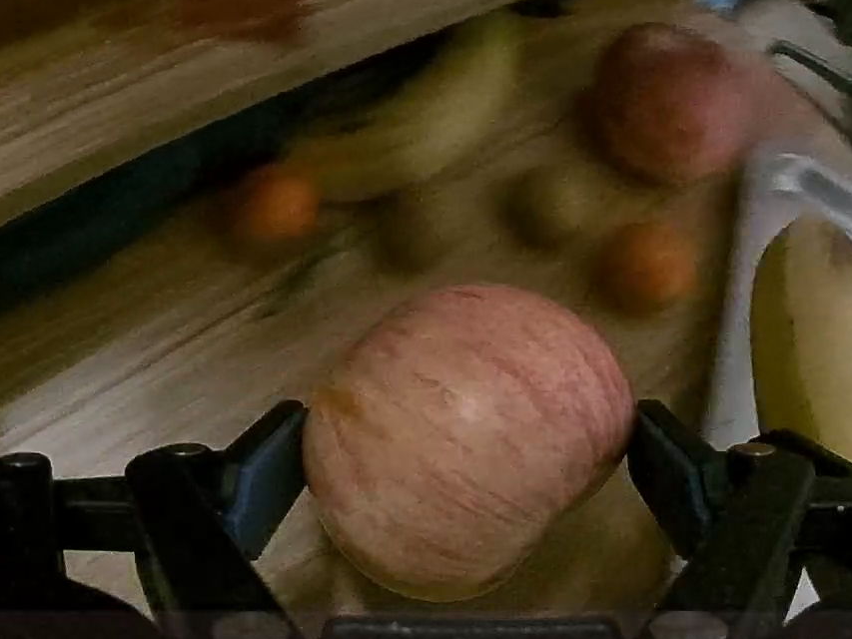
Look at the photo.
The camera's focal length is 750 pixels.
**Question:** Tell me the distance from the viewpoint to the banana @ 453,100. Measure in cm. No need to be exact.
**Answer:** ~25cm

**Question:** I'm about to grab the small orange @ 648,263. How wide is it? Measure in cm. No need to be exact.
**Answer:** ~4cm

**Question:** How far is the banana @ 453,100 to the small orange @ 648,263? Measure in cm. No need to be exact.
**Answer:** ~9cm

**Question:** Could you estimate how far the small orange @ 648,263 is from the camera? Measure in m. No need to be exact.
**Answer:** ~0.25m

